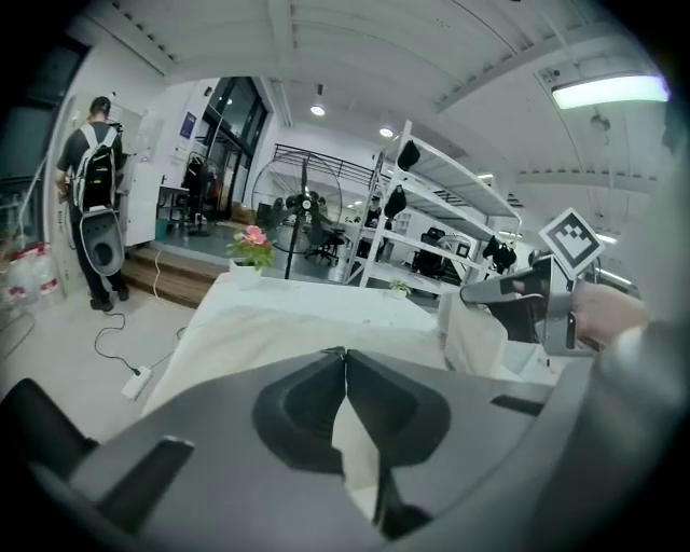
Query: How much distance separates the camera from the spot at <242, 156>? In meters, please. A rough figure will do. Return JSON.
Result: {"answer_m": 4.15}
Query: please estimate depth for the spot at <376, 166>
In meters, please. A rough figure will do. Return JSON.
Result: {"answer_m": 1.61}
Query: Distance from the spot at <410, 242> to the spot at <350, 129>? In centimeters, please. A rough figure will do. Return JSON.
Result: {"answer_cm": 684}
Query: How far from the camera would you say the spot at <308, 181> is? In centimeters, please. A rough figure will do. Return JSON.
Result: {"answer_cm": 115}
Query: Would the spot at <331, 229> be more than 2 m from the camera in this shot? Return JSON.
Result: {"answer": false}
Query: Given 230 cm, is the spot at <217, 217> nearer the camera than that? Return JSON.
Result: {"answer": false}
